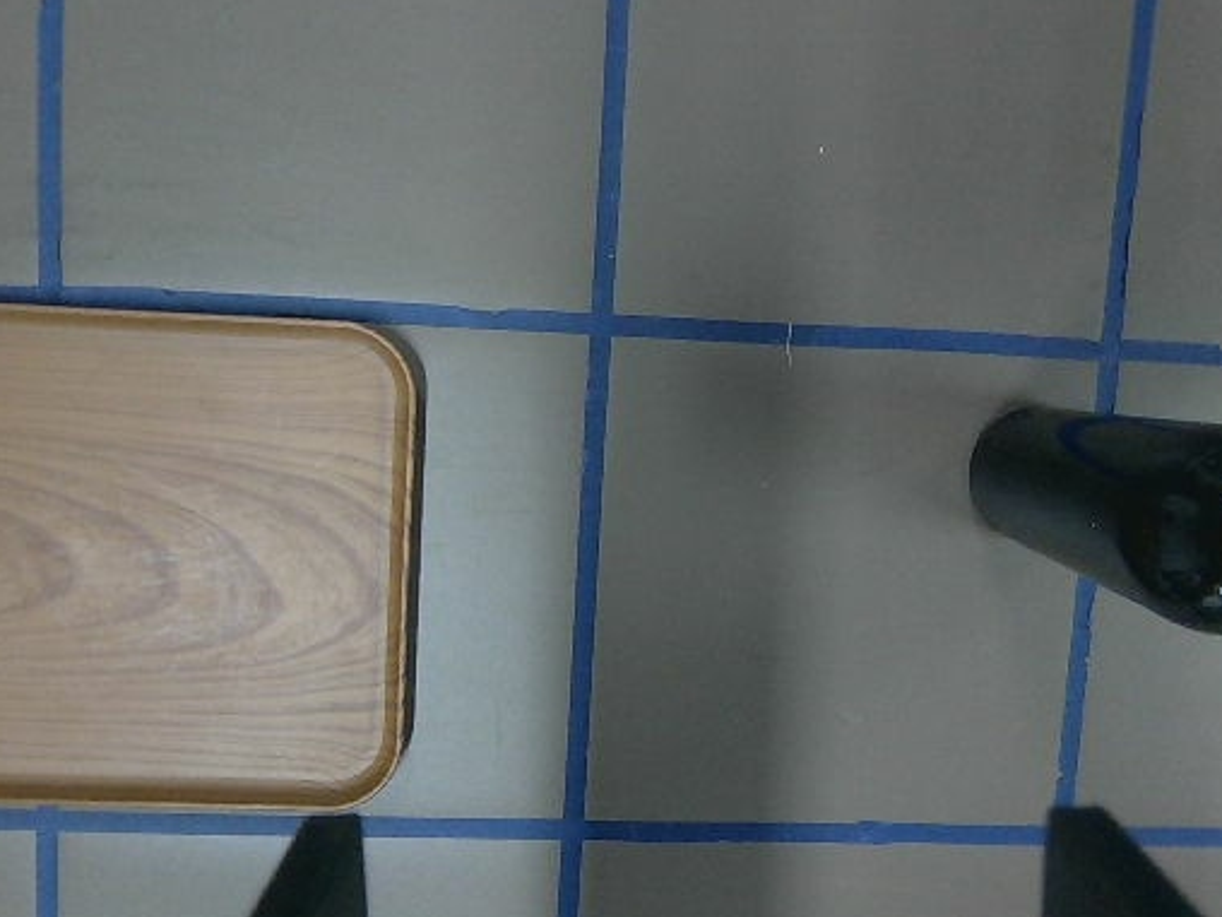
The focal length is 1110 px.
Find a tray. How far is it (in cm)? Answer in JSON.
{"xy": [126, 528], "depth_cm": 50.1}
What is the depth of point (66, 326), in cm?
49.0
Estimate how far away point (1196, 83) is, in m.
0.519
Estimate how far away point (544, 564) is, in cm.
51.9
